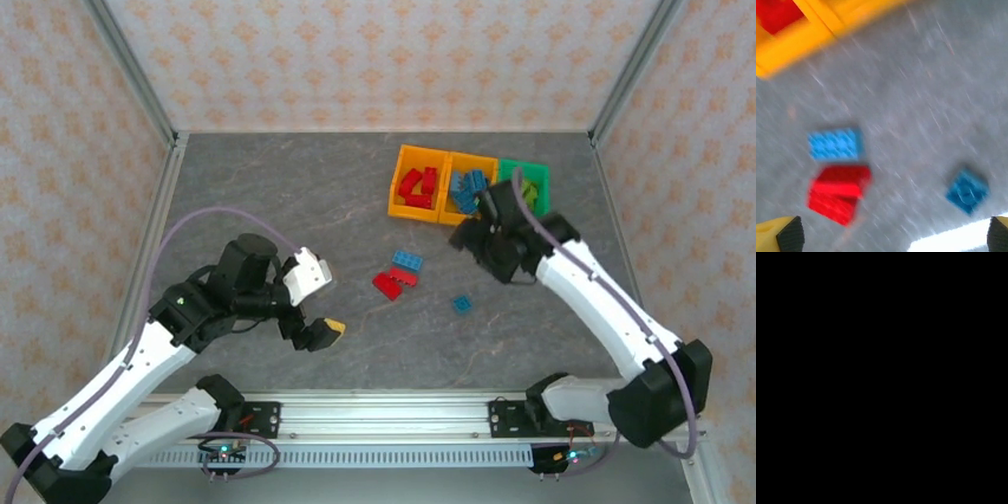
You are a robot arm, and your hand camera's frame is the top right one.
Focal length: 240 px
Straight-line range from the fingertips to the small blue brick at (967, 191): 15.4 cm.
